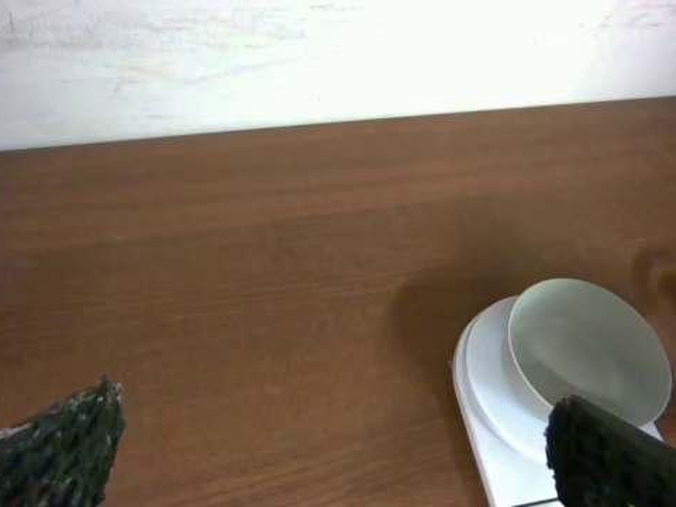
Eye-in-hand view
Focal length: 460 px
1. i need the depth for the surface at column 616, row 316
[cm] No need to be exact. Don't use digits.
Thirty-six centimetres
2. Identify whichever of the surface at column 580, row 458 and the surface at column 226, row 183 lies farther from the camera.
The surface at column 226, row 183
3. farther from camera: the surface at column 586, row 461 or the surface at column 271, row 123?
The surface at column 271, row 123
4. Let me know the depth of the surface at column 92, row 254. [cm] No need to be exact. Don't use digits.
Forty-five centimetres
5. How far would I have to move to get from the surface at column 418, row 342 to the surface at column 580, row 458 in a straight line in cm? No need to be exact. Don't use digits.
Thirty-four centimetres
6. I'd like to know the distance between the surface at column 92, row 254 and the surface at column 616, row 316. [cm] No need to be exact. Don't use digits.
Forty-eight centimetres
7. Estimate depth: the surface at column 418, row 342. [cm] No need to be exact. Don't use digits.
Forty-two centimetres
